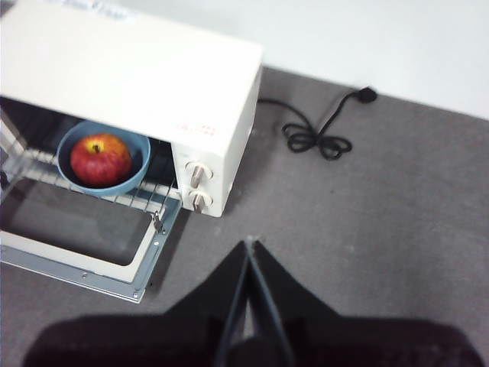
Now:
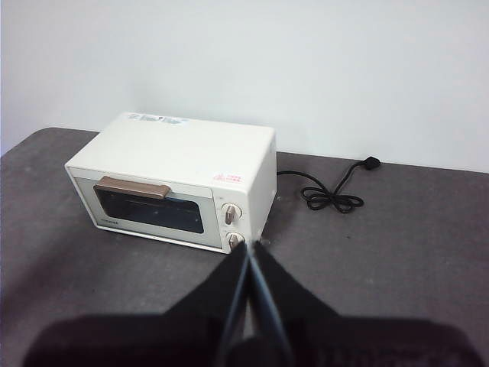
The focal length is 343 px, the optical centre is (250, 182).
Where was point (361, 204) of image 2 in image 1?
[349, 149]
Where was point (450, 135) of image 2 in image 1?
[465, 74]
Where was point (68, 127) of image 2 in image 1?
out of view
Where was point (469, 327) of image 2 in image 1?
[447, 307]
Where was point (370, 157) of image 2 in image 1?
[367, 88]
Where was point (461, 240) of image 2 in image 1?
[451, 203]
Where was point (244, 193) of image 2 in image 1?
[220, 156]
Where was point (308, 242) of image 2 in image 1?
[285, 195]
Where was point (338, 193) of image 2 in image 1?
[325, 133]
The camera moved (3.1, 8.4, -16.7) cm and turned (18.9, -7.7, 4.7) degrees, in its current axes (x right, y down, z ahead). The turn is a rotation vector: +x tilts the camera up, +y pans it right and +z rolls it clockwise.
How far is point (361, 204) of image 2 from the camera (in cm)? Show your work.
Same point in image 1: (349, 149)
Lens distortion: small
Without the rotation = (349, 149) rotated by (-18.9, 7.7, -4.7) degrees = (406, 254)
Shift in y = 254 - 204 = 50 px
Pixels from centre = 254 - 182 = 72 px
Depth = (focal length · move down - pixels from centre · move ahead) / shift = (343 · 8.4 - 72 · (-16.7)) / 50 = (2881.2 - (-1202.4)) / 50 = 4083.6 / 50 = 81.7 cm
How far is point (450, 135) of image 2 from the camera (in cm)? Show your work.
Same point in image 1: (465, 74)
Lens distortion: small
Without the rotation = (465, 74) rotated by (-18.9, 7.7, -4.7) degrees = (515, 166)
Shift in x = 515 - 450 = 65 px
Pixels from centre = 515 - 250 = 265 px
Depth = (focal length · move right - pixels from centre · move ahead) / shift = (343 · 3.1 - 265 · (-16.7)) / 65 = (1063.3 - (-4425.5)) / 65 = 5488.8 / 65 = 84.4 cm
